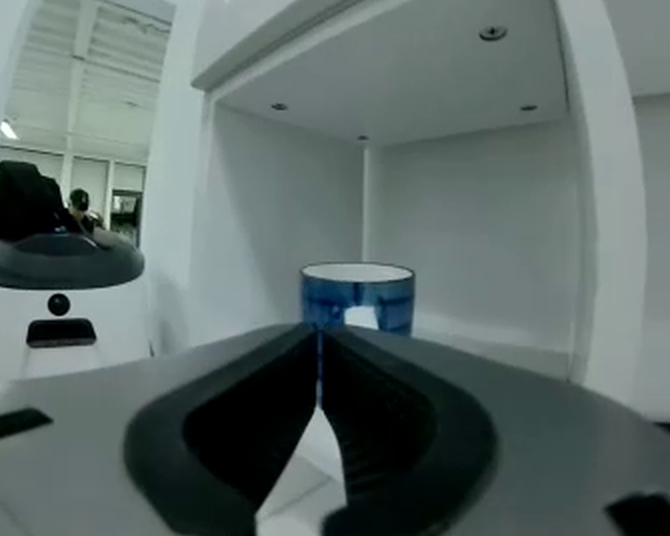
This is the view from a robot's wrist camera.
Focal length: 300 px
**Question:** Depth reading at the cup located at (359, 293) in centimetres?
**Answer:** 17.2 cm

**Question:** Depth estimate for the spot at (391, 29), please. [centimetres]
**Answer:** 12.5 cm

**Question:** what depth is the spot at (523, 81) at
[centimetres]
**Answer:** 16.8 cm

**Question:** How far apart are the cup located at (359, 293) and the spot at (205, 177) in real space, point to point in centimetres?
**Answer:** 17.2 cm

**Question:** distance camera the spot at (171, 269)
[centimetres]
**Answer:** 105.1 cm

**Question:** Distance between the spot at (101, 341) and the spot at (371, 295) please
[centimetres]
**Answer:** 80.1 cm

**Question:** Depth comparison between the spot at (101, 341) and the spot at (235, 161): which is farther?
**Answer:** the spot at (101, 341)

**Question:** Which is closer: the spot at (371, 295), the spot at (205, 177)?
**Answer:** the spot at (371, 295)

